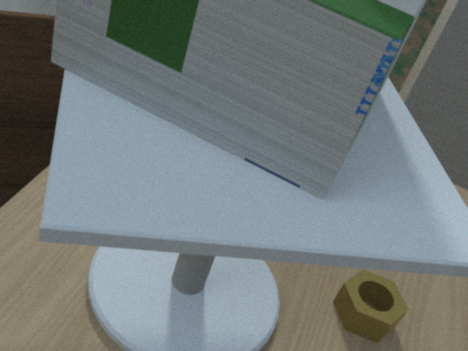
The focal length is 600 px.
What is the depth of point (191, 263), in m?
0.34
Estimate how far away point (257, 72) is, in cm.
21.3
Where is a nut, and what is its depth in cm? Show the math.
Position in the image: (377, 297)
Edges: (342, 286), (395, 325)
Size in pixels = √((395 - 342)² + (325 - 286)²) = 66 px
Physical size ≈ 4.0 cm
Distance from the camera = focal length × physical size / size in pixels = 600 × 4.0 / 66 = 36.4 cm
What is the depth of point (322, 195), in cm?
22.8
